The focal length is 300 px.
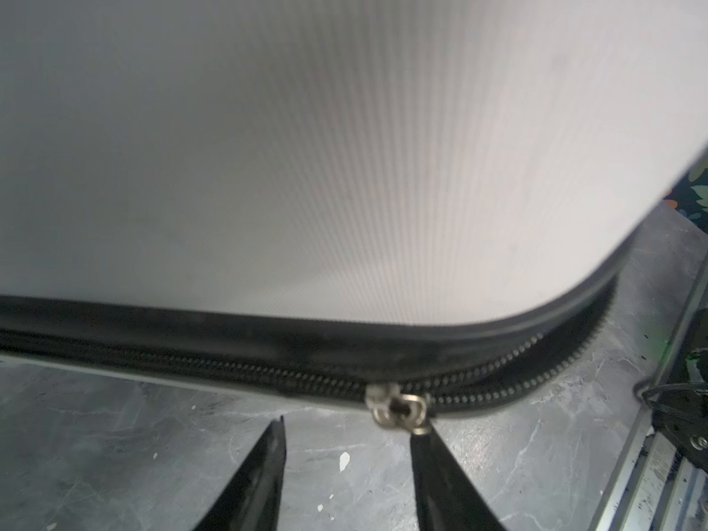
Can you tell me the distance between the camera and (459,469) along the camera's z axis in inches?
2.68

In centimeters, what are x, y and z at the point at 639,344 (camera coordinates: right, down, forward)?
(35.9, 9.2, 37.4)

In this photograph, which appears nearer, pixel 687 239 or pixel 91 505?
pixel 91 505

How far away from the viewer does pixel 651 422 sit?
0.33m

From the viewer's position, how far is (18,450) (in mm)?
225

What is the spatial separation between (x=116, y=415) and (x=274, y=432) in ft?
0.83

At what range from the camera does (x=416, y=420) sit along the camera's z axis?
8.2cm

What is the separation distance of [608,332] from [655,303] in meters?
0.11

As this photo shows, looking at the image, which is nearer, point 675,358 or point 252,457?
point 252,457

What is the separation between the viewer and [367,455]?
0.26m

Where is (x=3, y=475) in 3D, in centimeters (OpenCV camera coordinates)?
(-25.9, 14.6, 21.7)

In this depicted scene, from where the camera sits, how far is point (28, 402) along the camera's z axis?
0.24 metres

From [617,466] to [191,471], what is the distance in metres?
0.41

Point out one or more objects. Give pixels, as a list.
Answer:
- metal zipper slider [396,410]

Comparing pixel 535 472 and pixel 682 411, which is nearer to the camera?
pixel 535 472

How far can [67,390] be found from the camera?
0.25 m

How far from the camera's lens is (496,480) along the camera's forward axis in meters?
0.28

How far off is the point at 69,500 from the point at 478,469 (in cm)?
33.2
